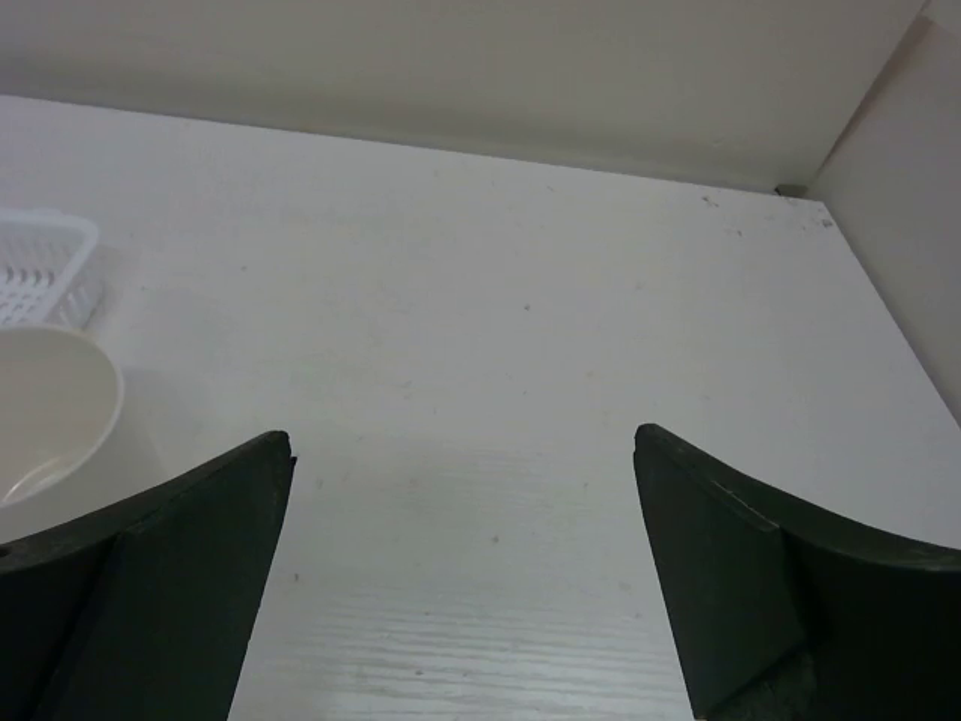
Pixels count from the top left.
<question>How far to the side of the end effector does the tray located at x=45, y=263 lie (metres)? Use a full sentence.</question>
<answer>Relative to the jaws, the side-to-side position of the tray located at x=45, y=263 is 0.228 m to the left.</answer>
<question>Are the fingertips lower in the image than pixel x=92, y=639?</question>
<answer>No.</answer>
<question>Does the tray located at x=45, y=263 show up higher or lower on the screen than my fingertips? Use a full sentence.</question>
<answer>In the photo, the tray located at x=45, y=263 appears higher than the fingertips.</answer>
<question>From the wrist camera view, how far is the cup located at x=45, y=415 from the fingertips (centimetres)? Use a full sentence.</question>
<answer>The distance from the fingertips to the cup located at x=45, y=415 is 19.4 cm.</answer>
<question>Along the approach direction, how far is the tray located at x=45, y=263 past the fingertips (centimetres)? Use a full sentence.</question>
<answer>Measured along the approach axis, the fingertips are short of the tray located at x=45, y=263 by 16.3 cm.</answer>
